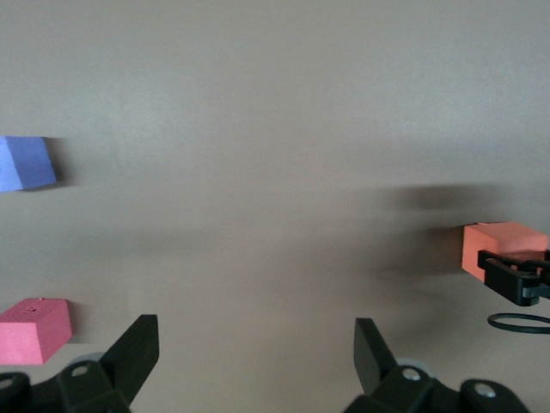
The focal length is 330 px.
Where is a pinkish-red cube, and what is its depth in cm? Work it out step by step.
Pixel: (35, 329)
Endpoints: (36, 298), (36, 364)
Apparent span = 364 - 298 = 66 px
True span ≈ 8.5 cm
Distance = focal length · true span / apparent span = 330 · 8.5 / 66 = 42.5 cm
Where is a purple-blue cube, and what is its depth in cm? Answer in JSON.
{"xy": [25, 164], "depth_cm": 37.7}
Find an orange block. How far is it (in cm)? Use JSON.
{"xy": [503, 249], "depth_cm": 37.0}
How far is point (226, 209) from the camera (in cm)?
42.9
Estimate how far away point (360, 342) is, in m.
0.141
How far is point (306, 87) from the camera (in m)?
0.394
